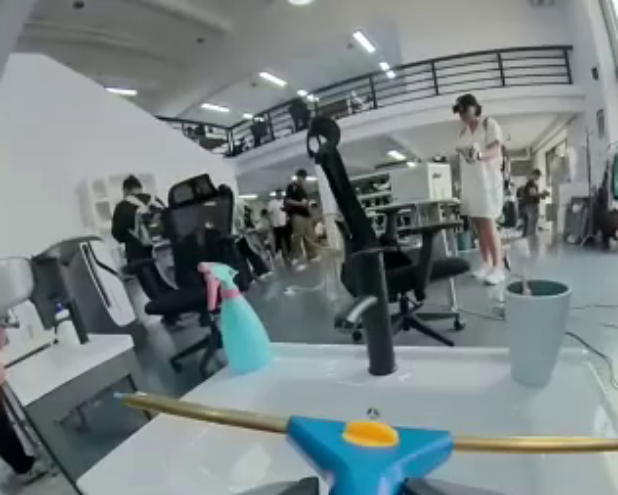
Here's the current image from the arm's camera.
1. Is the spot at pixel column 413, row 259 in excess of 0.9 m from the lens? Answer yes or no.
yes
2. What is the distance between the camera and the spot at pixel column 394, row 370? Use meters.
0.427 m
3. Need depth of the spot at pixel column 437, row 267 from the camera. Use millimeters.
1310 mm
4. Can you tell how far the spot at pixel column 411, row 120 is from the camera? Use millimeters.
6028 mm
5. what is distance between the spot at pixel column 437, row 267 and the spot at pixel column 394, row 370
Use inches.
39.4 in
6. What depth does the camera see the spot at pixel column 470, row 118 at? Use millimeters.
2457 mm
